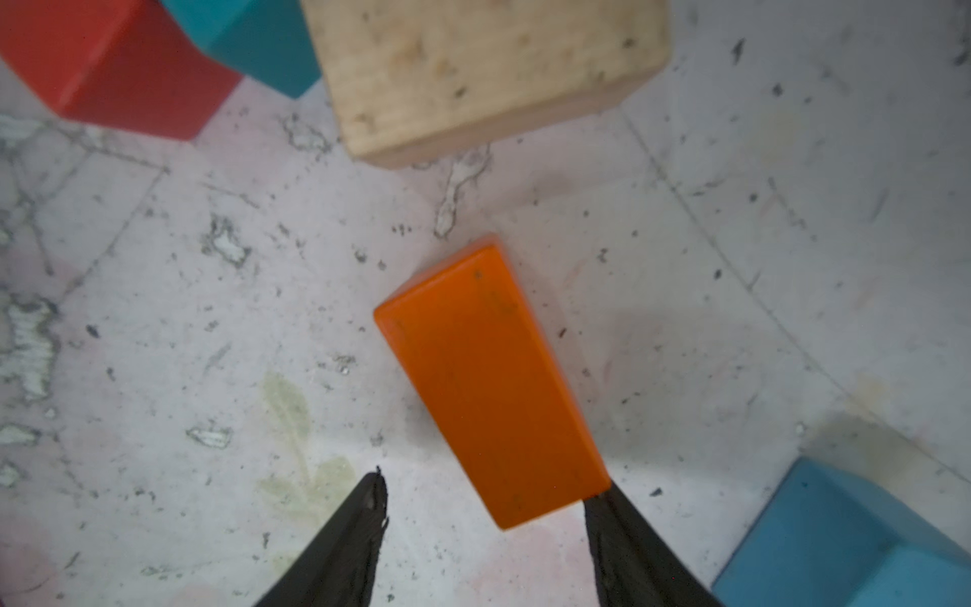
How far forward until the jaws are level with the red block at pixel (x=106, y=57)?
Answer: 1.0cm from the fingertips.
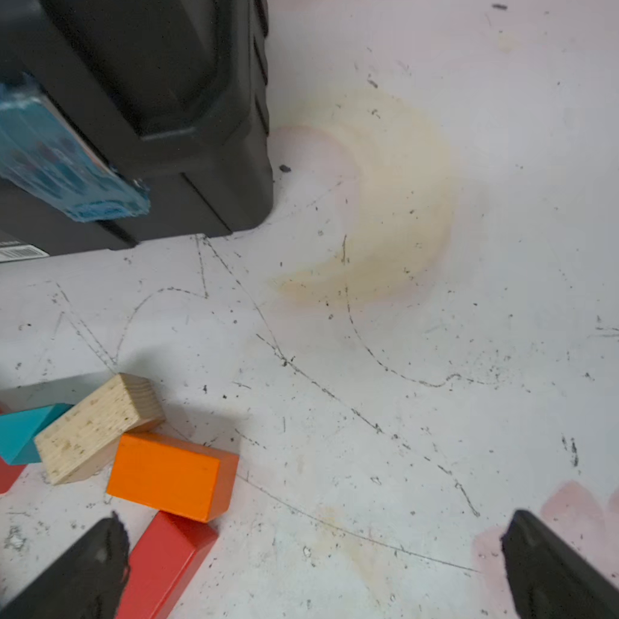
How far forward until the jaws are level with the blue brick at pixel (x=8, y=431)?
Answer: 11.5cm from the fingertips.
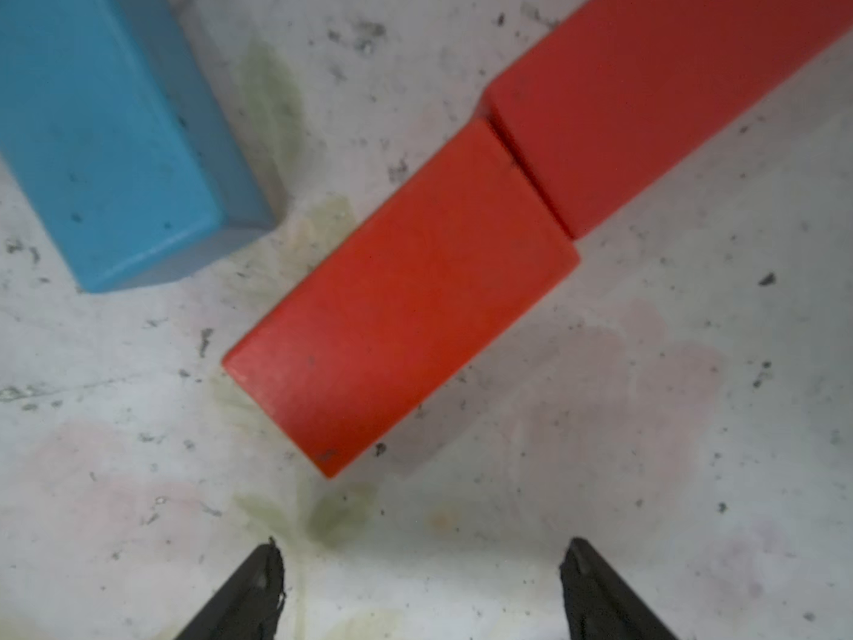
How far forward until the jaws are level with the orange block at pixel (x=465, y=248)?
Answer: 0.5cm from the fingertips.
